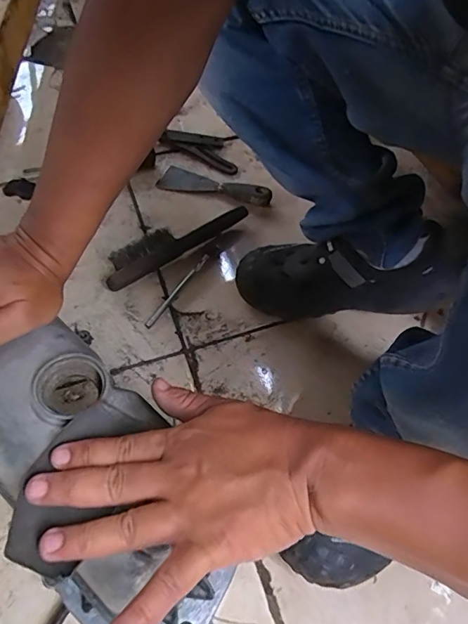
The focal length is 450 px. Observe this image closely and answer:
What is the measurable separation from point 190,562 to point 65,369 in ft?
0.54

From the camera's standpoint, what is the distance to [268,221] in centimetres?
68.9

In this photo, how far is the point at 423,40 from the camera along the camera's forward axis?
359mm

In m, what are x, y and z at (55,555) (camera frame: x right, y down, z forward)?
(-0.095, 0.130, 0.240)

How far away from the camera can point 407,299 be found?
1.785 feet

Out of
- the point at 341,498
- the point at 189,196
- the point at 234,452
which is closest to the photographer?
the point at 341,498

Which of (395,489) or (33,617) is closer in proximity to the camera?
(395,489)

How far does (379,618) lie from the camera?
0.42 m

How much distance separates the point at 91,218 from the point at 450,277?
1.343 feet

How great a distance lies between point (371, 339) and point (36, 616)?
1.529 ft

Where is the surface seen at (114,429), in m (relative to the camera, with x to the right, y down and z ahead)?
(-0.078, 0.077, 0.294)

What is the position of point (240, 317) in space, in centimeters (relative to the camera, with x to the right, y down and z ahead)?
(0.9, 0.8, 60.4)

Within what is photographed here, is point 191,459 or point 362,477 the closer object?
point 362,477

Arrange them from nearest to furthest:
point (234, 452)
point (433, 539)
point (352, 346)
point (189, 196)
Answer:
point (433, 539)
point (234, 452)
point (352, 346)
point (189, 196)

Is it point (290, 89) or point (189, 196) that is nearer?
point (290, 89)

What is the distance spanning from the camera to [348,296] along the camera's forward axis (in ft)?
1.84

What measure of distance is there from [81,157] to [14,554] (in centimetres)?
24.2

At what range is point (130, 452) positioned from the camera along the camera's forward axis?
272 millimetres

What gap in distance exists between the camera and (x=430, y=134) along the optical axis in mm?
416

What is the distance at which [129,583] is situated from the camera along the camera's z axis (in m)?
0.25

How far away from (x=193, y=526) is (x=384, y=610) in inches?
11.71

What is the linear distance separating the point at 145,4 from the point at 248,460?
0.26m

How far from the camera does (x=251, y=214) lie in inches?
27.25
